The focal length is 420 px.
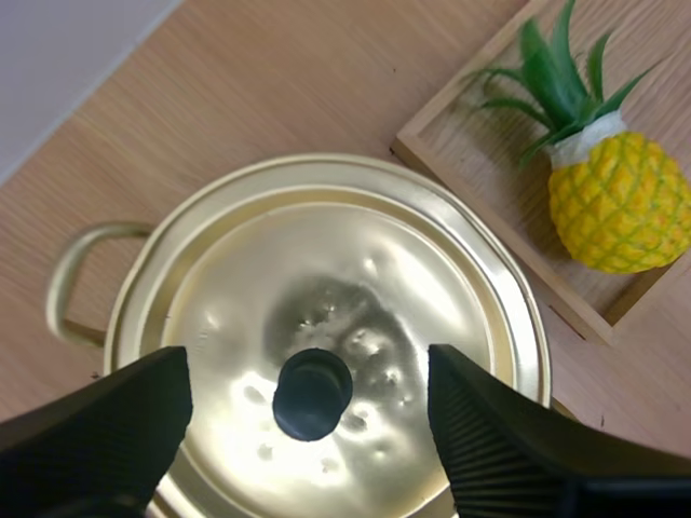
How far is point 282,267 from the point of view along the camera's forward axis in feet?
0.544

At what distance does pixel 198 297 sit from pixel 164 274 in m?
0.015

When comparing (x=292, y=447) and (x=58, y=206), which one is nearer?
(x=292, y=447)

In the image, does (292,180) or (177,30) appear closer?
(292,180)

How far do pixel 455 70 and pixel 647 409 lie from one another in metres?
0.226

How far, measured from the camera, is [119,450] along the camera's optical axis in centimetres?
8.6

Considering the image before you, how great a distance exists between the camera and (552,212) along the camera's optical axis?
0.213 metres

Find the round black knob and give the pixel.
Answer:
[311,393]

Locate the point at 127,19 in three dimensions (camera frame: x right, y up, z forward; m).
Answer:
(-0.128, 0.135, 0.240)

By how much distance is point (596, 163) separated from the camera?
185 millimetres

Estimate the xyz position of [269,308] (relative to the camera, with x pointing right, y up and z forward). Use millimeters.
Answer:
(-32, -22, 166)

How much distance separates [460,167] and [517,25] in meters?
0.081

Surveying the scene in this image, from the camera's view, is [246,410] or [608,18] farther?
[608,18]

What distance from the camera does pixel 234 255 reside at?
6.57 inches

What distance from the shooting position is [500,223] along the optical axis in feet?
0.720

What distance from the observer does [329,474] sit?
0.165 meters

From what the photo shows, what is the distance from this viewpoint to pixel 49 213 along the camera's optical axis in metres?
0.240

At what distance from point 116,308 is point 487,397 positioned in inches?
5.73
